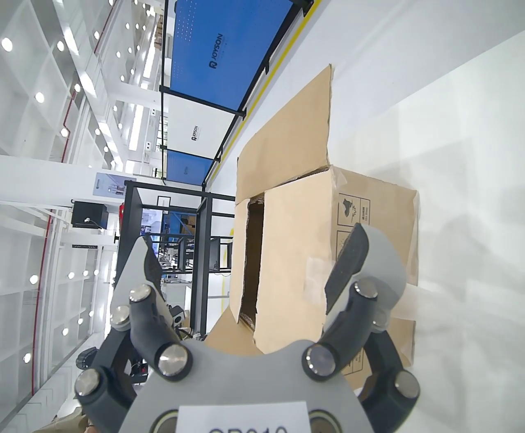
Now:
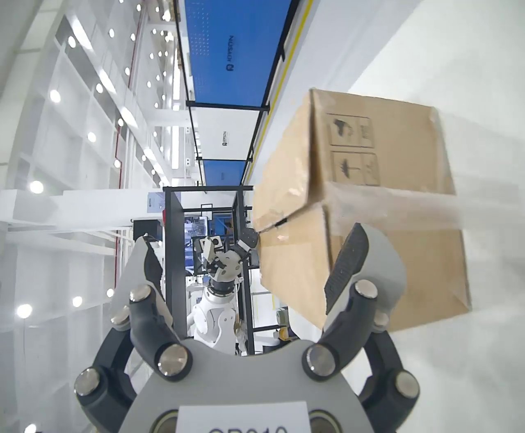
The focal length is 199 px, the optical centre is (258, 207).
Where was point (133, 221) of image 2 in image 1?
[73, 202]
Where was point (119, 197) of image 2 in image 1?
[62, 173]
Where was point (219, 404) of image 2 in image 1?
on the gripper
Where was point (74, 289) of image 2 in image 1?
out of view
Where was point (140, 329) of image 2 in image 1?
on the gripper
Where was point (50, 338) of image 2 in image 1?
out of view
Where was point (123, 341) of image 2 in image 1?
on the gripper
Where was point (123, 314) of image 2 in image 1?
on the gripper
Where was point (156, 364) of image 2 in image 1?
on the gripper
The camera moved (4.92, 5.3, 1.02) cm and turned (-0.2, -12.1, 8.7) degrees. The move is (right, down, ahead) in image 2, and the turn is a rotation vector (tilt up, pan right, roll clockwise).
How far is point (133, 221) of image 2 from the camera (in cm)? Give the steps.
Match in image 1: (73, 202)
Lens distortion: too large to triangulate
Estimated depth ≈ 306.3 cm
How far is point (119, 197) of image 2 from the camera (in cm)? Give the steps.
Match in image 1: (62, 173)
Lens distortion: too large to triangulate
Estimated depth ≈ 309.7 cm
